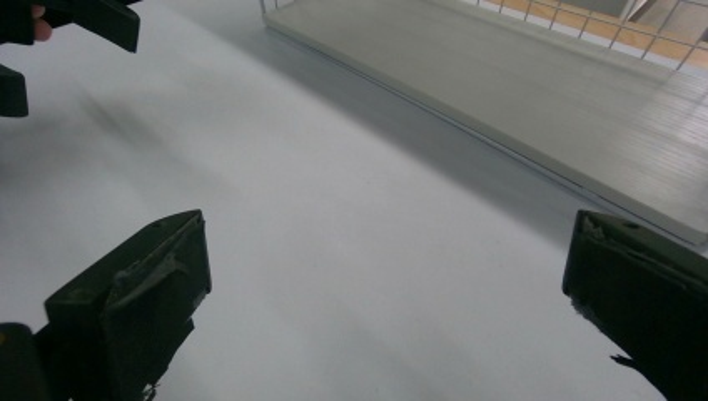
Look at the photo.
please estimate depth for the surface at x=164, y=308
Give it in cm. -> 7 centimeters
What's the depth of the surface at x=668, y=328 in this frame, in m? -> 0.07 meters
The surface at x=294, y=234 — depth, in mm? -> 215 millimeters
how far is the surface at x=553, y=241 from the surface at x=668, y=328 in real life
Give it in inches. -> 6 inches
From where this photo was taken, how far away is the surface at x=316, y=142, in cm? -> 26 centimeters
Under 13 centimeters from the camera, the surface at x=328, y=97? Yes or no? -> no
